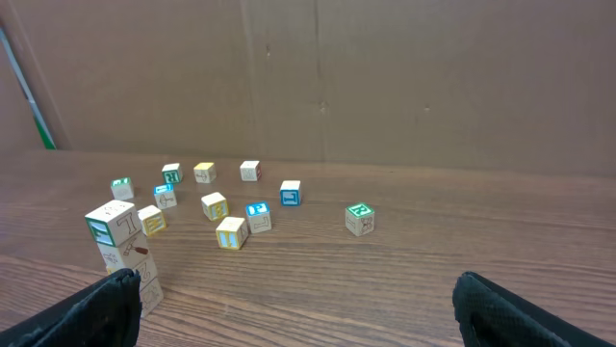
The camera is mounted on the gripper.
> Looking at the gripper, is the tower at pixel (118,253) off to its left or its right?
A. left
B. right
A
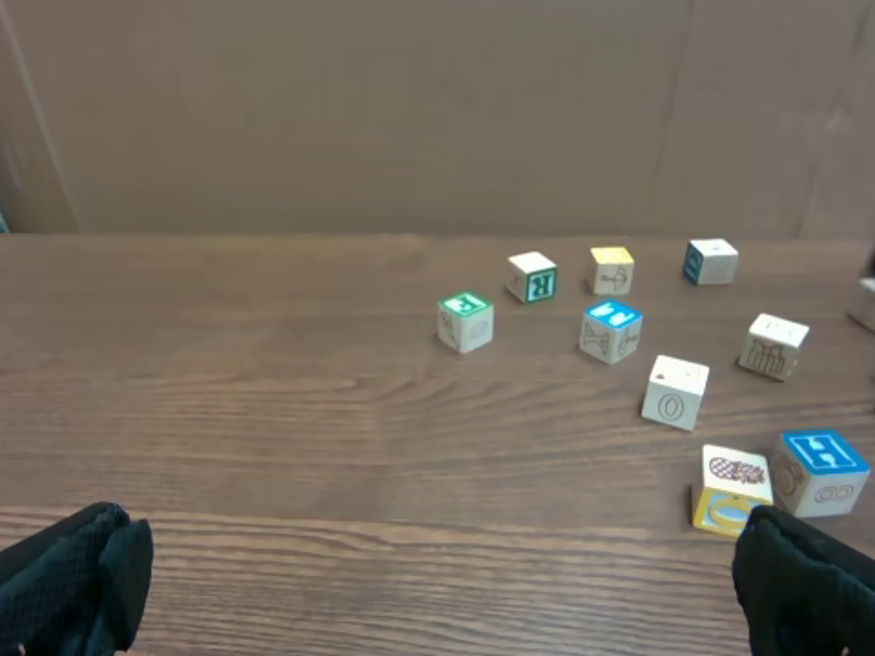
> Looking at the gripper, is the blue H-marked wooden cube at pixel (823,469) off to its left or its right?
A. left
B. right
B
